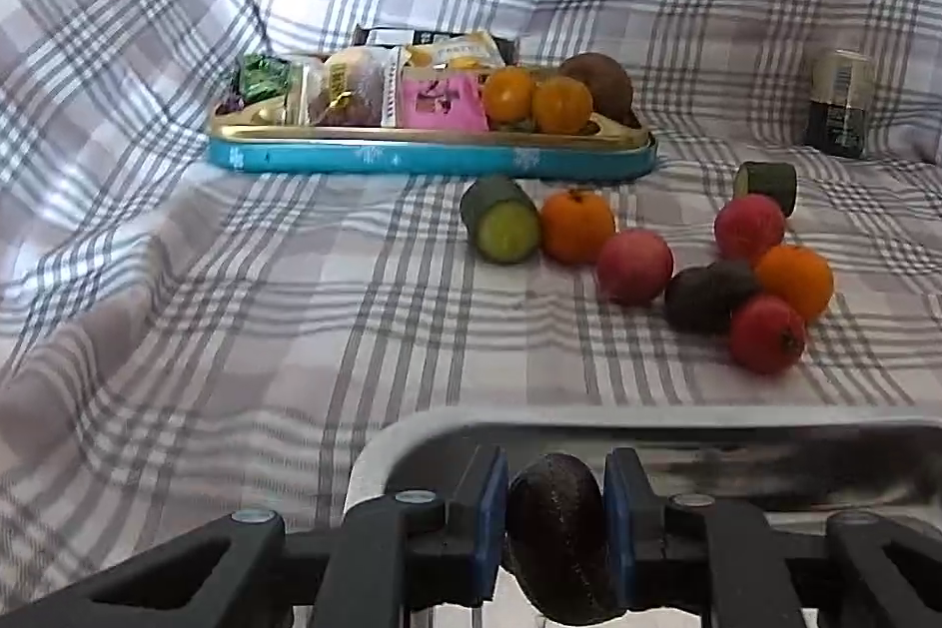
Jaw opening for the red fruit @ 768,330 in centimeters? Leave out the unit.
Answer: 3.5
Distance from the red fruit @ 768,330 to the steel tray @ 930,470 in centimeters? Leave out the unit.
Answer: 9.3
